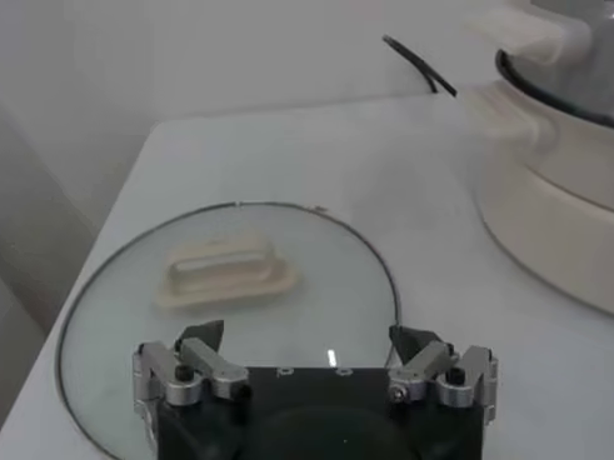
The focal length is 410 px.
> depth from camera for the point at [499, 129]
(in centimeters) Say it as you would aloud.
Thirty-two centimetres.
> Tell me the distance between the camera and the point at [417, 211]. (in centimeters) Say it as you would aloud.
Forty-five centimetres.
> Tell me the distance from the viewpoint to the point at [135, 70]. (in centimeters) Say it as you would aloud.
Sixty centimetres.
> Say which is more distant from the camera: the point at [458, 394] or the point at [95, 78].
The point at [95, 78].
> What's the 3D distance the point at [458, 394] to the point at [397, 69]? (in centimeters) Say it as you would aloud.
Sixty centimetres.
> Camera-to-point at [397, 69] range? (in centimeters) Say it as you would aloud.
Sixty-five centimetres.
